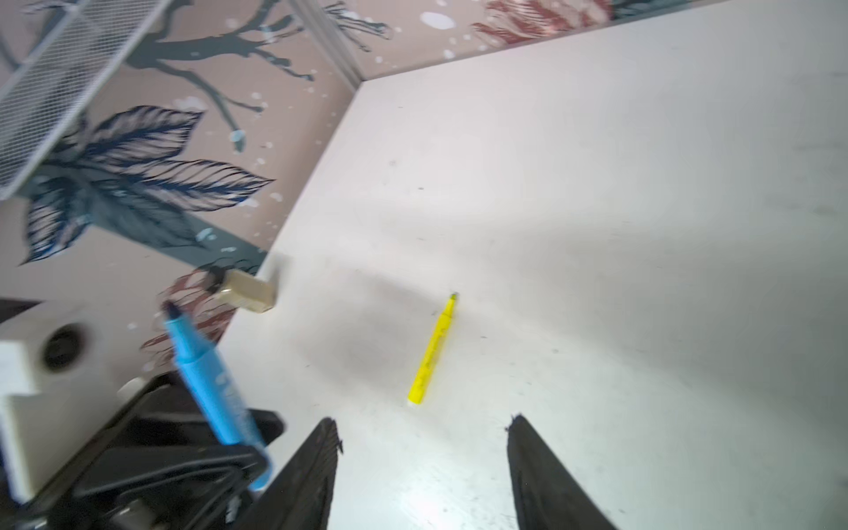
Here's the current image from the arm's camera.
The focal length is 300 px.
From the tips of the fingers, how far is it to the blue pen @ (206, 381)?
(A) 1.6 centimetres (B) 6.7 centimetres (C) 13.8 centimetres (D) 3.2 centimetres
-> C
How far are you from the yellow pen @ (433, 353)? Measure from the fingertips.
(A) 6.4 centimetres (B) 24.1 centimetres (C) 12.4 centimetres
-> B
